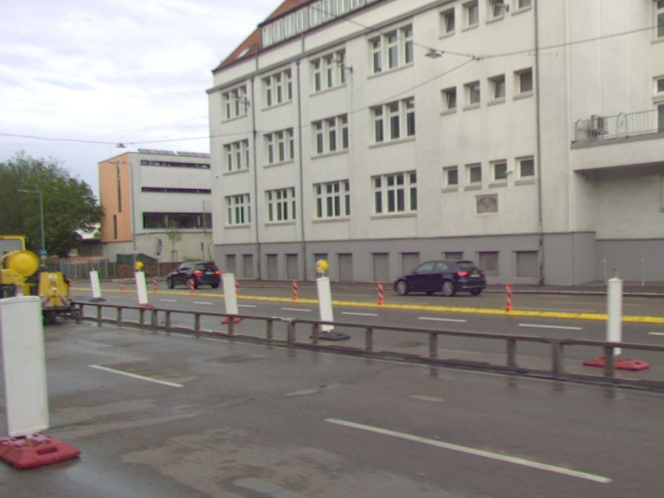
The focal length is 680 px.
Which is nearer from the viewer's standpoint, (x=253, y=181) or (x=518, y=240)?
(x=518, y=240)

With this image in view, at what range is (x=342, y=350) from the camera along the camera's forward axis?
43.9 feet

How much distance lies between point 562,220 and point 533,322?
1374 centimetres

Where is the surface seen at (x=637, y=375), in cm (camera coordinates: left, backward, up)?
(-420, -890, -171)

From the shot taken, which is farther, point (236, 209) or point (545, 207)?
point (236, 209)

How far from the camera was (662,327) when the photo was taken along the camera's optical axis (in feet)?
41.7

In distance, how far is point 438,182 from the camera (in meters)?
33.6

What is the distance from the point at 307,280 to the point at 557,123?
66.7 feet

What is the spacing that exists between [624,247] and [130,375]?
884 inches

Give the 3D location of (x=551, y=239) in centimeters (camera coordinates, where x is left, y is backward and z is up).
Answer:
(-934, -2817, 39)

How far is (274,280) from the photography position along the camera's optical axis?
154ft

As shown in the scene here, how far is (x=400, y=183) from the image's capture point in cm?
3769

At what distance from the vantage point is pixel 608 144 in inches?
1135

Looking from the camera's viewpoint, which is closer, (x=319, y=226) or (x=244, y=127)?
(x=319, y=226)

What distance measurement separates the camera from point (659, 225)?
26041mm

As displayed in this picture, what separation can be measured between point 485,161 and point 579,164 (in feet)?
16.6

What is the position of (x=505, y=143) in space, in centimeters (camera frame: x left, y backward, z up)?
(-784, -3016, 465)

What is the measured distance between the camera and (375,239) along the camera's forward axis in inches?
1489

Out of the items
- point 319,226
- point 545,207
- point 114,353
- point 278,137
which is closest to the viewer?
point 114,353

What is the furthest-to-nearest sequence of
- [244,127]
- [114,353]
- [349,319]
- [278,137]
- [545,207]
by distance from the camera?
[244,127] → [278,137] → [545,207] → [349,319] → [114,353]

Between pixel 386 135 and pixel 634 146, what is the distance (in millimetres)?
14977

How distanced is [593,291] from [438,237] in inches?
346

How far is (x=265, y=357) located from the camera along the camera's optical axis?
1251cm
